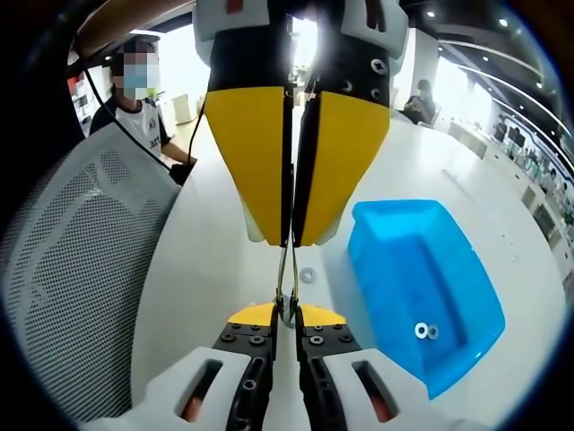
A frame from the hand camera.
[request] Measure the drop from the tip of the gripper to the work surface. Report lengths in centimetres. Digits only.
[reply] 2.2
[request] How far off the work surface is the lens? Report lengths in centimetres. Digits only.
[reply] 15.4
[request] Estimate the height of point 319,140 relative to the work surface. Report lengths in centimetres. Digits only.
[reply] 13.7
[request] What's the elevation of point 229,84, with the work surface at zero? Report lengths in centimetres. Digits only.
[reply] 15.2
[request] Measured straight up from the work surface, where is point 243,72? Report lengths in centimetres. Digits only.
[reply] 15.4
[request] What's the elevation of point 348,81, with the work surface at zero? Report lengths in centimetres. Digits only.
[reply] 15.3
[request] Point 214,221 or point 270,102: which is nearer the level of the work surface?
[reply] point 214,221
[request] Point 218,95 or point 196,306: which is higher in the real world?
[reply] point 218,95
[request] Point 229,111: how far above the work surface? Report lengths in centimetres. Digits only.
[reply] 14.5
